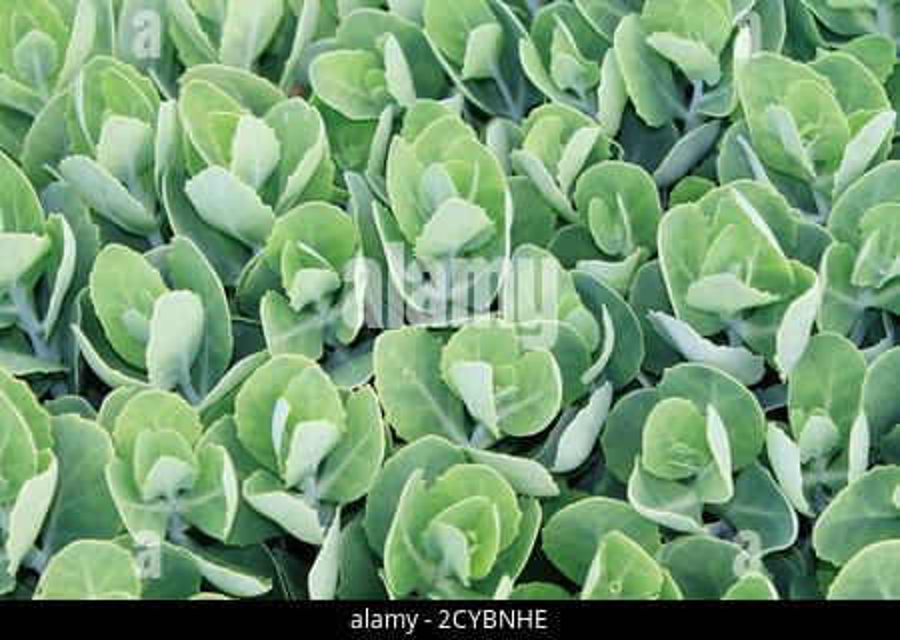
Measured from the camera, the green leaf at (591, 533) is 978 mm away.
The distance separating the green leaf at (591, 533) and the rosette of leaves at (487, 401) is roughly 71 mm.
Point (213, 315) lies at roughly 1038 mm from the camera.
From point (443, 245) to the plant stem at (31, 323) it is 195 mm.
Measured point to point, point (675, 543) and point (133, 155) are 320 mm apart.
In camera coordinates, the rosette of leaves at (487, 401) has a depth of 981 mm.
